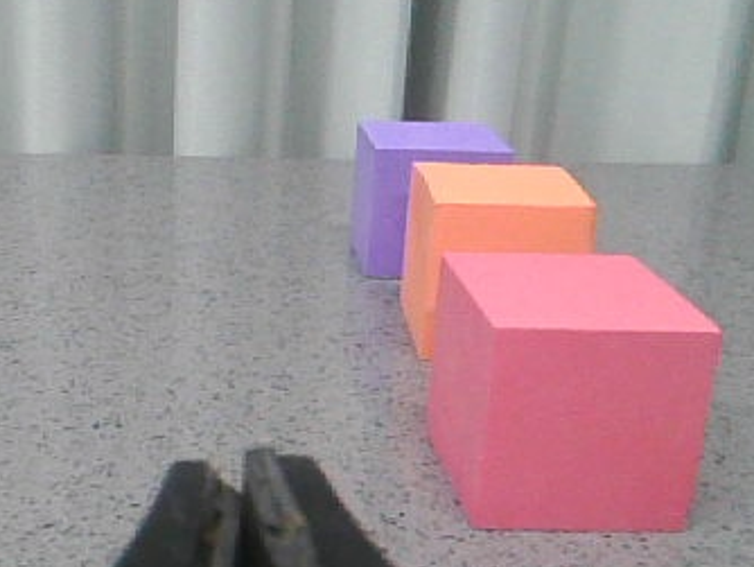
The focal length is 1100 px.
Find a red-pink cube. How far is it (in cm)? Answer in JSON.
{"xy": [574, 373], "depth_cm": 28.9}
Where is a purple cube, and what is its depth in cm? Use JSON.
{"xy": [387, 143], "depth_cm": 48.9}
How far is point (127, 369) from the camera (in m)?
0.396
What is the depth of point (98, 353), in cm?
41.0
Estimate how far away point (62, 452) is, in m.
0.338
